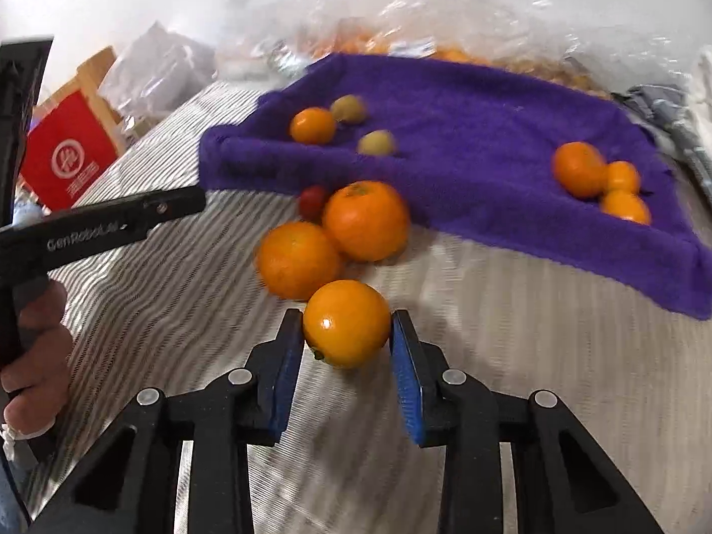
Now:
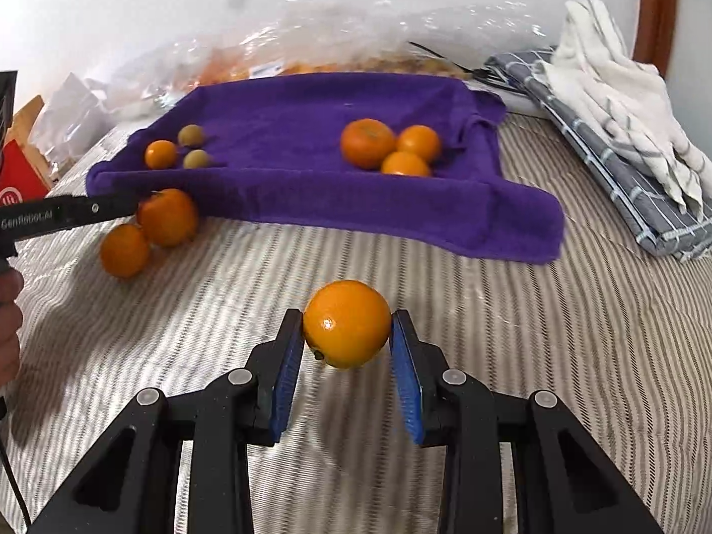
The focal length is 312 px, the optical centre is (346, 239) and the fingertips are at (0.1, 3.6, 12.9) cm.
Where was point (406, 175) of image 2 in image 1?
[634, 221]
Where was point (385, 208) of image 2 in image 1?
[622, 252]
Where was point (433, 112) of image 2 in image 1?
[606, 139]
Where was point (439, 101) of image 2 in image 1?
[611, 129]
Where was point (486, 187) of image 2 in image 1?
[694, 249]
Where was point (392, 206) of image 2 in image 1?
[629, 252]
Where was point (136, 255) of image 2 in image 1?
[312, 267]
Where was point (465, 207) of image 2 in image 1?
[679, 265]
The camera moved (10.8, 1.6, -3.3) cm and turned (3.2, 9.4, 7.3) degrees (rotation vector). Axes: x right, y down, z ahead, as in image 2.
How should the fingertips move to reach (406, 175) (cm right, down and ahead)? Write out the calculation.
Same point in image 1: (634, 221)
Lens distortion: too large to triangulate
Estimated depth ≈ 16.5 cm
Right of the camera ≈ 3.3 cm
Down from the camera ≈ -3.5 cm
From the fingertips = (right, down, depth) - fingertips = (3.3, -3.5, 16.5) - (0.1, 3.6, 12.9) = (3.2, -7.1, 3.6) cm
Between the fingers? no
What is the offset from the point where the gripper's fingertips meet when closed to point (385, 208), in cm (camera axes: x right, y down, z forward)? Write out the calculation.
Same point in image 1: (622, 252)
Lens distortion: too large to triangulate
Estimated depth ≈ 17.7 cm
Right of the camera = (x - centre x) * depth / focal length = (385 - 346) * 17.7 / 312 = 2.2 cm
Down from the camera = (y - centre y) * depth / focal length = (208 - 239) * 17.7 / 312 = -1.8 cm
From the fingertips = (right, down, depth) - fingertips = (2.2, -1.8, 17.7) - (0.1, 3.6, 12.9) = (2.1, -5.4, 4.8) cm
Between the fingers? no
